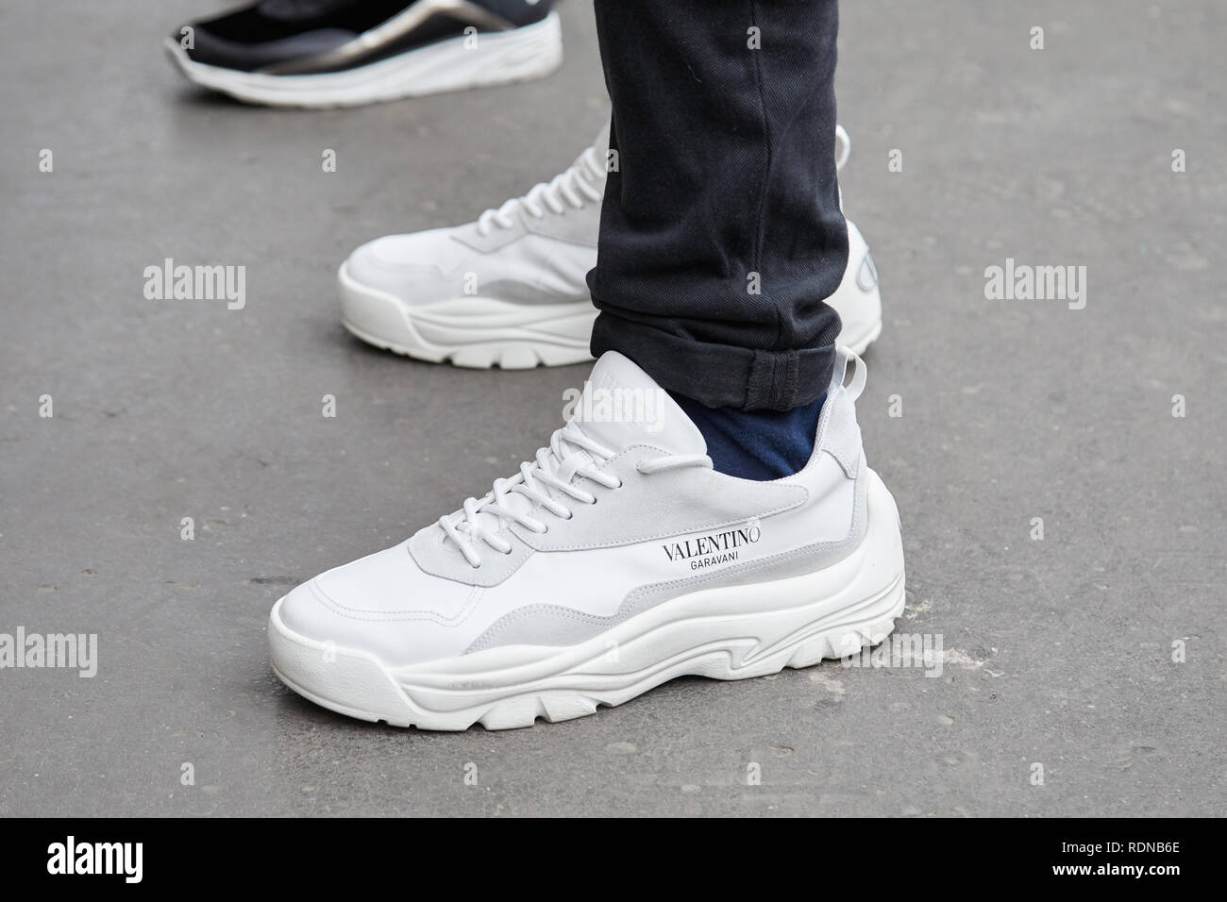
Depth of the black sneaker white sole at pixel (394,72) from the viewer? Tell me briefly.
Somewhere near 173.0 centimetres.
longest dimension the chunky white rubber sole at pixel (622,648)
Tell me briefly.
27.4 centimetres, roughly.
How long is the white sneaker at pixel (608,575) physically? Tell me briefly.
My estimate is 28.3 centimetres.
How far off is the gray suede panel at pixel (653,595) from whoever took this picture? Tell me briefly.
Approximately 97.0 centimetres.
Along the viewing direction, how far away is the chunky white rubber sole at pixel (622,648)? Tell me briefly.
The chunky white rubber sole at pixel (622,648) sits about 96.6 centimetres away.
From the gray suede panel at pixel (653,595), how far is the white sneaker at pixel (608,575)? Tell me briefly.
Close to 2.3 centimetres.
